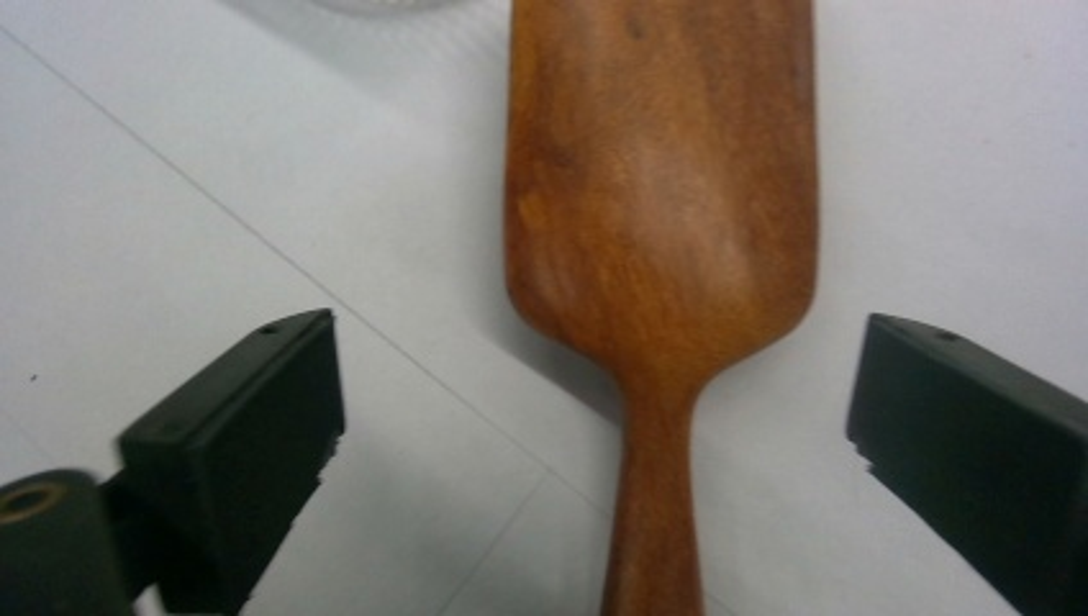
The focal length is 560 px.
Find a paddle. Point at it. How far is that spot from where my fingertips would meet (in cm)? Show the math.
Where the fingertips would meet: pixel (587, 339), depth ≈ 11.2 cm
Paddle: pixel (660, 219), depth ≈ 13.7 cm
Ahead = object depth − fingertip depth = 13.7 − 11.2 = 2.5 cm
Right of the fingertips ≈ 2.0 cm
Down from the fingertips ≈ -2.8 cm
Straight-line distance = √(ahead² + right² + down²) = √(2.5² + 2.0² + (-2.8)²) = 4.3 cm
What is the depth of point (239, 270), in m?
0.185
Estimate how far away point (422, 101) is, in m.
0.199
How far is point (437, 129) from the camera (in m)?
0.196
